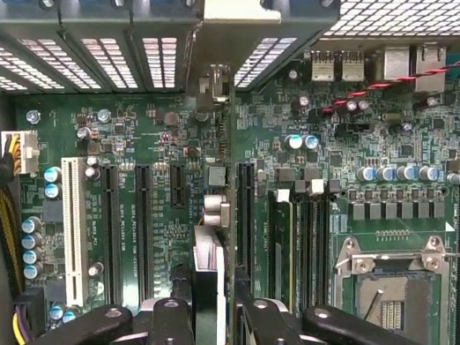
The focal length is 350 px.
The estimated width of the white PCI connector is 1.3cm.
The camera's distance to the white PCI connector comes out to 19.8cm.
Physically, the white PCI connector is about 8.5cm in length.
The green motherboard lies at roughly 21.0cm from the camera.
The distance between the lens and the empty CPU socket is 21.8cm.
